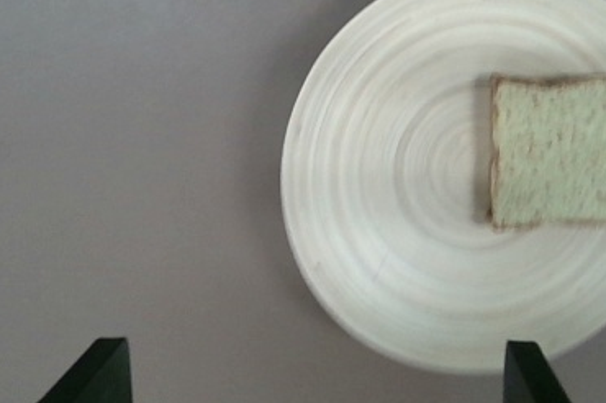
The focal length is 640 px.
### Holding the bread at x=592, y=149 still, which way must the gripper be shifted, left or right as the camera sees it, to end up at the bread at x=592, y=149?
Right.

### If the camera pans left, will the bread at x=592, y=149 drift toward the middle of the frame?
No.

